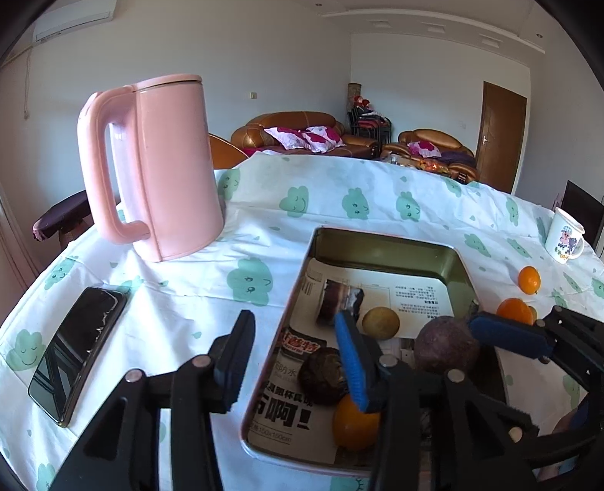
[request] Could you estimate how far the spot at (355, 267) is from the camera?
[reply] 24.2 cm.
[request] At which pixel can you see a yellow round fruit, and how far away, in cm?
[reply] (380, 323), 15.9 cm
[request] Estimate the real-world distance between the spot at (291, 356) and the large purple fruit at (447, 348).
[reply] 10.4 cm.
[request] Which has the larger depth value, the spot at (339, 88) or the spot at (283, 129)?
[reply] The spot at (339, 88).
[request] Is there a brown fruit in view? Yes or no?
[reply] Yes.
